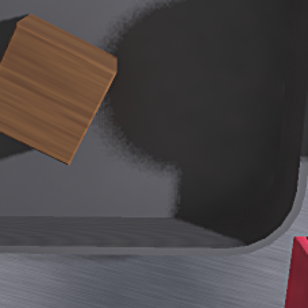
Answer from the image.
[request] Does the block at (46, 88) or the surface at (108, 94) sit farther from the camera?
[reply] The surface at (108, 94)
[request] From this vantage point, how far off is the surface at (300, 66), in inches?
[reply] About 12.0in
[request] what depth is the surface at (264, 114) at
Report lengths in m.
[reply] About 0.337m
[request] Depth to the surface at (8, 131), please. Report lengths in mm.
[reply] About 281mm
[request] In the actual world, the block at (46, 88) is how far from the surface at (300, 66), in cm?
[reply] About 12.4cm
